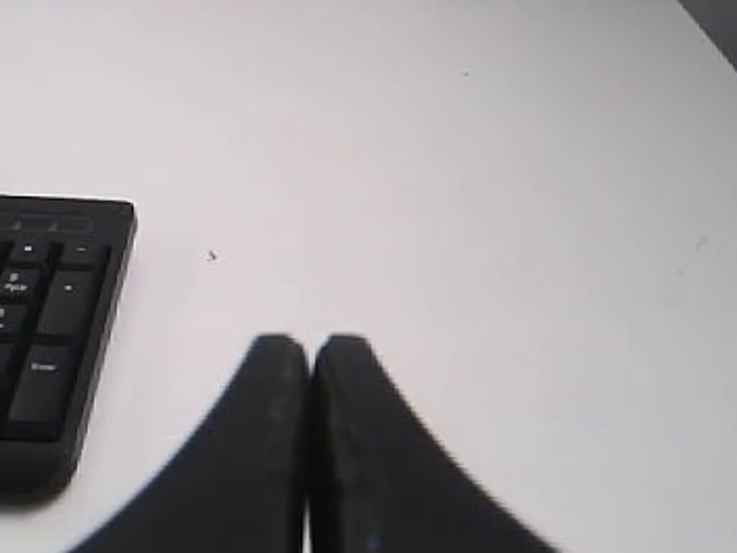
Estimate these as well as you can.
**Question:** Verify: point <358, 397> has smaller depth from the camera than point <627, 222>. Reply YES or NO.
**Answer:** YES

**Question:** From the camera's point of view, is point <635, 314> more than 20 centimeters away? Reply YES or NO.
**Answer:** YES

**Question:** What depth does the camera see point <145, 11> at?
**Answer:** 60.7 centimeters

**Question:** What's the length of the vector from point <145, 11> to point <635, 314>?
**Answer:** 35.4 centimeters

**Question:** In this image, which is closer: point <719, 11> or point <439, 151>?
**Answer:** Point <439, 151>

**Question:** What depth does the camera see point <101, 481> at?
**Answer:** 33.4 centimeters

